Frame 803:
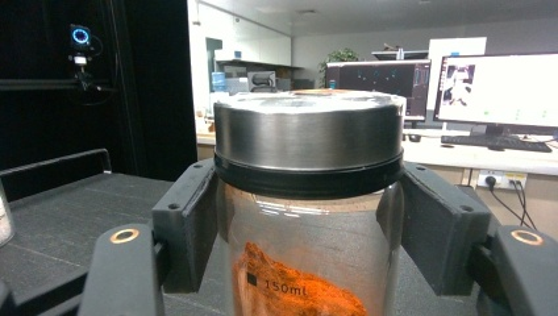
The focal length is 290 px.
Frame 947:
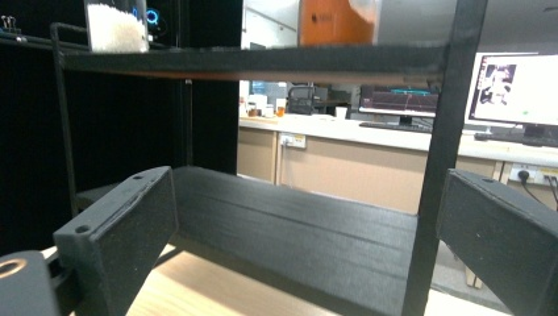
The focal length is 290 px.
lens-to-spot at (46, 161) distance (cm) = 103.6
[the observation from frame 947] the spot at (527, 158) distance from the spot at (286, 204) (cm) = 126.2
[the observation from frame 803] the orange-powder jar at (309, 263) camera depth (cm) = 7.3
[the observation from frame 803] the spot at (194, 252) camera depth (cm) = 7.6
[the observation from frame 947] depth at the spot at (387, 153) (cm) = 141.9
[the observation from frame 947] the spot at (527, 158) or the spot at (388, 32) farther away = spot at (388, 32)
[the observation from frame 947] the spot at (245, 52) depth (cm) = 19.5
